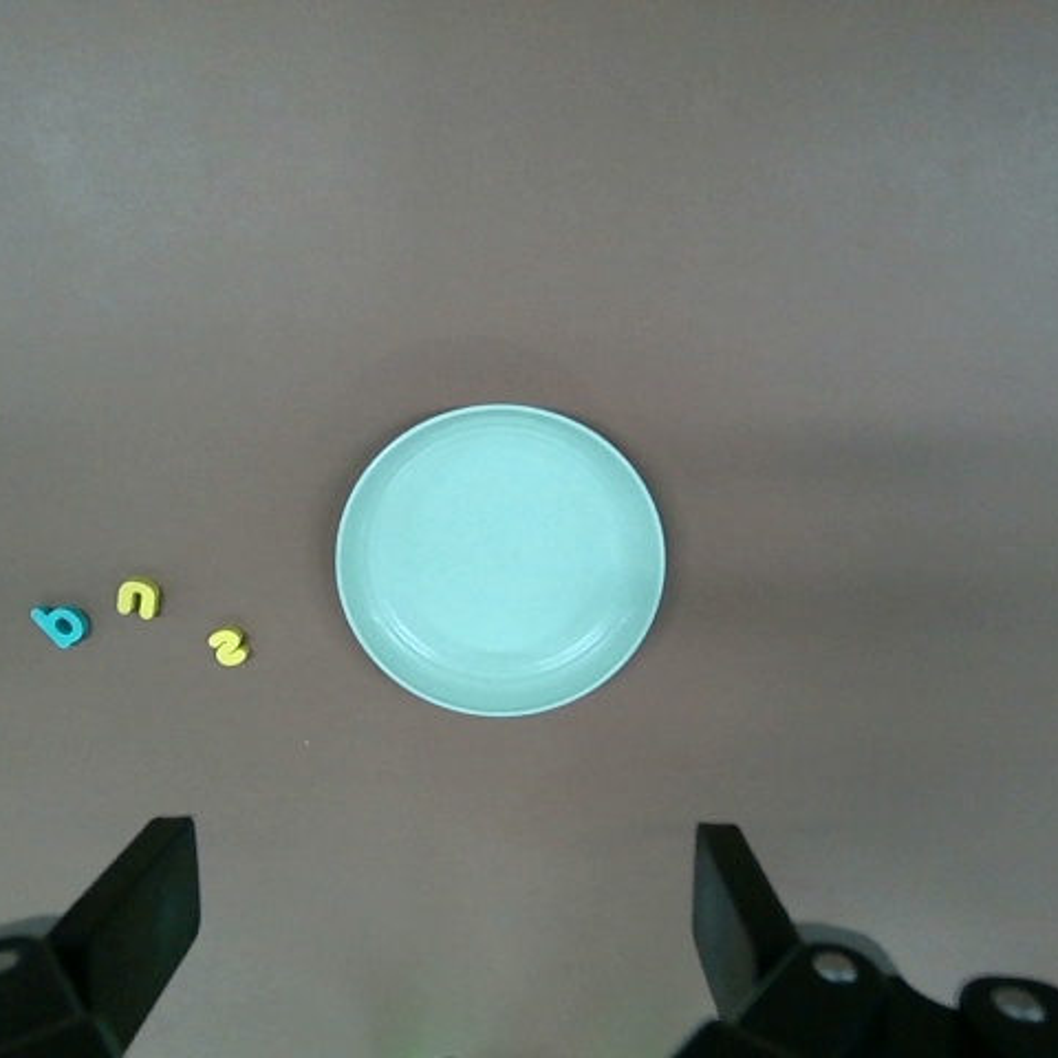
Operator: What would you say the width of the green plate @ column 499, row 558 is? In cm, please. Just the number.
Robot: 20
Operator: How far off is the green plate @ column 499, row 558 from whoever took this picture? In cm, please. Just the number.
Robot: 54
